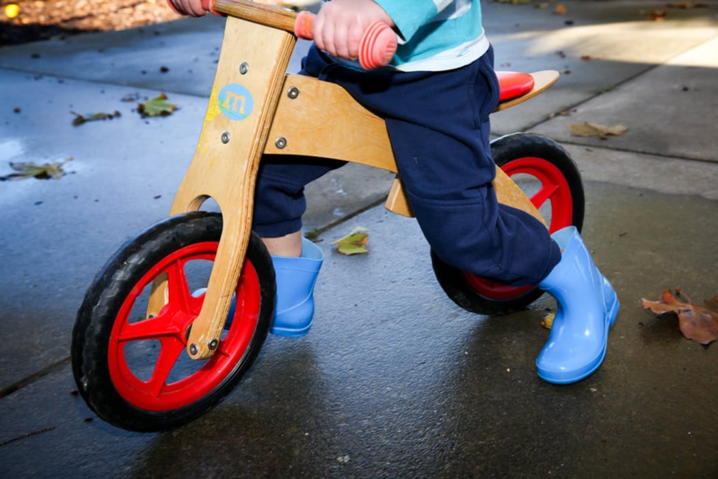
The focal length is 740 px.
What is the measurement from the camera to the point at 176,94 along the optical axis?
16.0 feet

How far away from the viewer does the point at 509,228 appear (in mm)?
1822

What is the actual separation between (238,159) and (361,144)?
1.02ft

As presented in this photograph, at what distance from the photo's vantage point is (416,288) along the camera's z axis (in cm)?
243

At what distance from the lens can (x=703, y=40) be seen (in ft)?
17.7

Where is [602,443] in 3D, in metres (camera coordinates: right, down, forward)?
(0.57, 0.47, 1.71)

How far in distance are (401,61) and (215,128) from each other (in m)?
0.44

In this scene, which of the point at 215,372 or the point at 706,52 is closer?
the point at 215,372

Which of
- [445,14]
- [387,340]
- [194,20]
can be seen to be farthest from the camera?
[194,20]

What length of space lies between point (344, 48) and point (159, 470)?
1.05 m

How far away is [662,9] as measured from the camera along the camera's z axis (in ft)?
21.6

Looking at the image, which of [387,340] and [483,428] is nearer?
[483,428]

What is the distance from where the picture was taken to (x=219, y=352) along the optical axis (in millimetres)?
1876

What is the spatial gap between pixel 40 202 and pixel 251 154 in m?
2.11

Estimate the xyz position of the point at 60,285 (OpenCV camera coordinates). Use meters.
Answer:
(-1.04, 0.16, 2.55)

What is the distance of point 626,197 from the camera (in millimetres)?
2973

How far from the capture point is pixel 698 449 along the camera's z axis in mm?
1660

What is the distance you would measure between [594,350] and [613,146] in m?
1.83

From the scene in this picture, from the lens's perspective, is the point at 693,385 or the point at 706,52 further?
the point at 706,52

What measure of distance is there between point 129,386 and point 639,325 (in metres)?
1.43

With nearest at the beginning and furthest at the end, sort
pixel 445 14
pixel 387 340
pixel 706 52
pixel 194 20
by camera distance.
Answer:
1. pixel 445 14
2. pixel 387 340
3. pixel 706 52
4. pixel 194 20

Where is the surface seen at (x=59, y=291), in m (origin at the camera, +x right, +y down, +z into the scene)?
(-1.02, 0.18, 2.51)

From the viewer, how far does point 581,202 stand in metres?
2.34
